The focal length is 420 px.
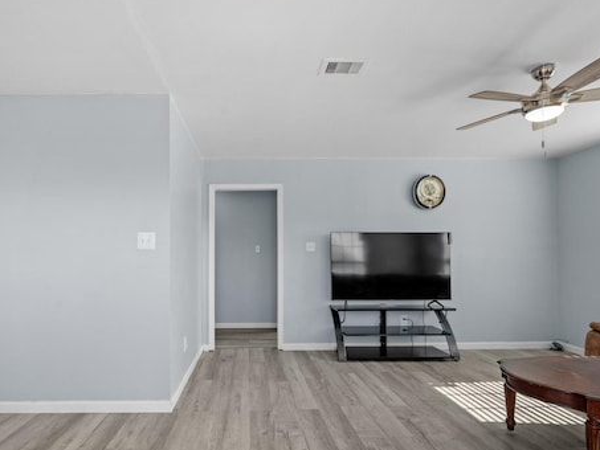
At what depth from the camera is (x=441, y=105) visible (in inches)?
144

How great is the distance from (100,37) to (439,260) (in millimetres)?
4381

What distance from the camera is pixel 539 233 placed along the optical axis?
19.1 ft

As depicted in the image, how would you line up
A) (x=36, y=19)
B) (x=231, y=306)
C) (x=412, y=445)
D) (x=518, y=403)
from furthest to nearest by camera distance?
(x=231, y=306) → (x=518, y=403) → (x=412, y=445) → (x=36, y=19)

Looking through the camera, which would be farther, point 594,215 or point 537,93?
point 594,215

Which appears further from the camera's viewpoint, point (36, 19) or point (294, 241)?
point (294, 241)

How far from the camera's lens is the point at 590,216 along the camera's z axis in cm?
534

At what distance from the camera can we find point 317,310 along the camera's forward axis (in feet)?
17.5

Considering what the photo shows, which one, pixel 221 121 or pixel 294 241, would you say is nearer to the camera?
pixel 221 121

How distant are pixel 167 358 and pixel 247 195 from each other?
408 cm

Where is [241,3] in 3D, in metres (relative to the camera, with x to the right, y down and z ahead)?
(-0.29, -1.06, 2.05)

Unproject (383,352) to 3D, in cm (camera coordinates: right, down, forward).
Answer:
(95, 148, 493)

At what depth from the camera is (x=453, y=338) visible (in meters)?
4.96

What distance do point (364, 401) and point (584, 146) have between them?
4035 mm

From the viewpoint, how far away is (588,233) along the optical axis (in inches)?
211

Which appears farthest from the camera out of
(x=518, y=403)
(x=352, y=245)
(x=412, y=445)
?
(x=352, y=245)

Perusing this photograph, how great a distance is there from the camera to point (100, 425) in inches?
106

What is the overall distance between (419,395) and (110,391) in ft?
8.23

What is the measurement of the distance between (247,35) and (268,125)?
5.49ft

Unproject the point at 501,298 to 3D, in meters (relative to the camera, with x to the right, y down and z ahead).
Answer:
(2.55, 0.95, 5.67)

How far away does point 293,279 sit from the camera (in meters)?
5.32

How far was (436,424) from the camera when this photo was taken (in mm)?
2970

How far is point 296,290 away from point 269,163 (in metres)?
1.66
